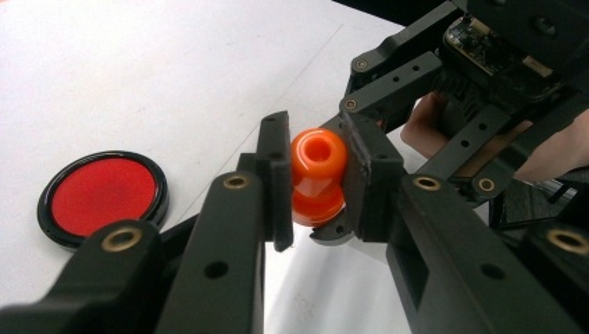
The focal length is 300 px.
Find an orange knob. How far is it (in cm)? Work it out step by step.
Pixel: (317, 148)
Opposite edges: (319, 128), (319, 226)
Size in the image = 226 - 128 = 98 px
True size ~ 3.4 cm
Depth = focal length * true size / size in the image = 300 * 3.4 / 98 = 10.4 cm
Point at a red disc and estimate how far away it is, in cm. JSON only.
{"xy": [104, 194], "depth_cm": 18.1}
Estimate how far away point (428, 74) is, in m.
0.133
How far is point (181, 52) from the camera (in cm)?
30.0
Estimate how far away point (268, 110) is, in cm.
26.9
